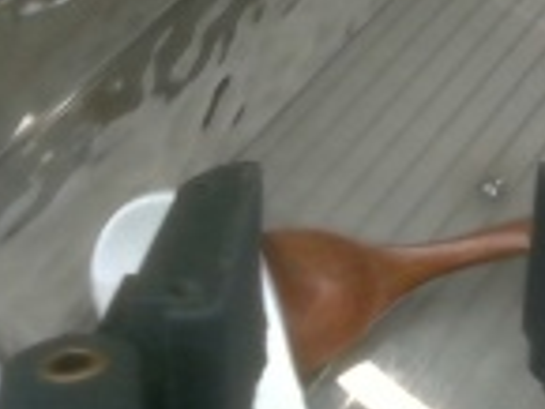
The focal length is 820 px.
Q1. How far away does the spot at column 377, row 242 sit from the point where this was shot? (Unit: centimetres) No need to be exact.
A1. ~25 centimetres.

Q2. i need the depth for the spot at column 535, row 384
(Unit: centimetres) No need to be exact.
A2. ~22 centimetres.

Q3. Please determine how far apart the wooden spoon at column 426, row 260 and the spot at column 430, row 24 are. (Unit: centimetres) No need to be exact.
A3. ~10 centimetres.

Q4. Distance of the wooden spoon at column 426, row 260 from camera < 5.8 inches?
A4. Nope.

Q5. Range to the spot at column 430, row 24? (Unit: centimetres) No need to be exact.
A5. ~29 centimetres.

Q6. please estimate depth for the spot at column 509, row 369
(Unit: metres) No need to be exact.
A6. ~0.22 metres.

